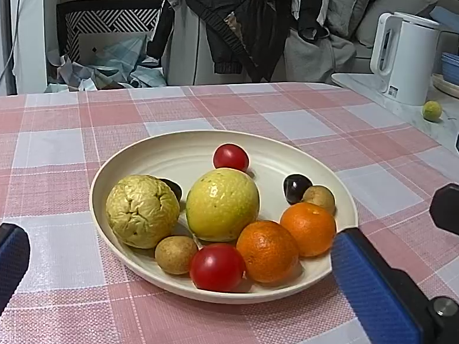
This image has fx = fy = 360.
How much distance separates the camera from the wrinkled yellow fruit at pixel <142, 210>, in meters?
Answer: About 0.210 meters
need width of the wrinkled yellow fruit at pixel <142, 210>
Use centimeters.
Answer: About 4.7 centimeters
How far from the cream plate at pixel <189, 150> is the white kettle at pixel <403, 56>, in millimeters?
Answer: About 738 millimeters
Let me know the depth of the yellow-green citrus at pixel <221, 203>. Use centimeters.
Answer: About 21.9 centimeters
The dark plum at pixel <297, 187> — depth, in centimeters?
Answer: About 27.5 centimeters
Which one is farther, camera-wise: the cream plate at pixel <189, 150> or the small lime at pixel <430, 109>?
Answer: The small lime
